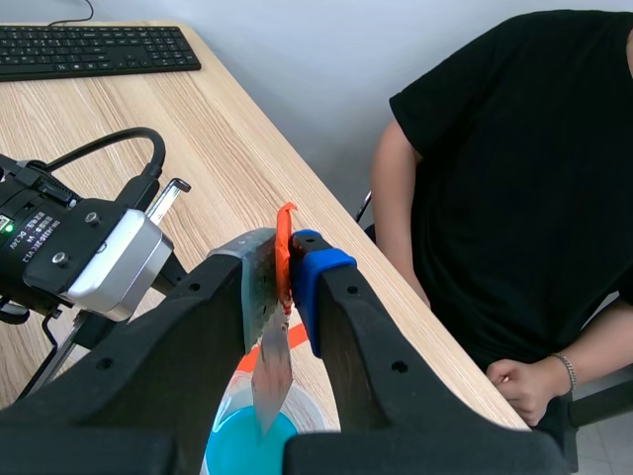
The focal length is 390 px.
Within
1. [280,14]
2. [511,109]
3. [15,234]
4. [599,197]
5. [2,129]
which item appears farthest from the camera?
[280,14]

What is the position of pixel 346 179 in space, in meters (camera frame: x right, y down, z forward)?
(0.062, -0.145, 1.008)

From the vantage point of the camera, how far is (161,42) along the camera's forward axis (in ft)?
2.17

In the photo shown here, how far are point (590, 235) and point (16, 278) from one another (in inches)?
24.97

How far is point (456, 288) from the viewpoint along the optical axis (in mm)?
643

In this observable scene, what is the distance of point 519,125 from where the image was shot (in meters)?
0.55

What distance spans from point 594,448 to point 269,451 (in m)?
1.53

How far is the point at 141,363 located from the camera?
2.48 inches

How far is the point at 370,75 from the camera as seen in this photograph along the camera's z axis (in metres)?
0.79

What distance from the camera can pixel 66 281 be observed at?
16.3cm

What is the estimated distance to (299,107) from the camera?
2.823ft

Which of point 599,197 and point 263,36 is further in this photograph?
point 263,36

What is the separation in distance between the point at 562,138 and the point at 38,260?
59.3cm

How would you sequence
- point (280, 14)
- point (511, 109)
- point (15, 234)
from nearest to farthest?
1. point (15, 234)
2. point (511, 109)
3. point (280, 14)

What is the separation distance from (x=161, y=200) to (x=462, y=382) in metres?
0.39

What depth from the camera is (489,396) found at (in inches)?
17.69

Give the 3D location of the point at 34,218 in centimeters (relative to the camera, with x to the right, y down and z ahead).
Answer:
(-14.6, -0.9, 19.3)

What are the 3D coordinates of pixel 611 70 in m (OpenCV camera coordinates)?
(0.368, -0.210, 0.486)

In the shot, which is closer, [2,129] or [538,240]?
[2,129]

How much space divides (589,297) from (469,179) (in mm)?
253

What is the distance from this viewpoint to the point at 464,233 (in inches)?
24.86

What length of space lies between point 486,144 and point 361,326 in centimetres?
58.9

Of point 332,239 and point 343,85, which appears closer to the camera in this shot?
point 332,239
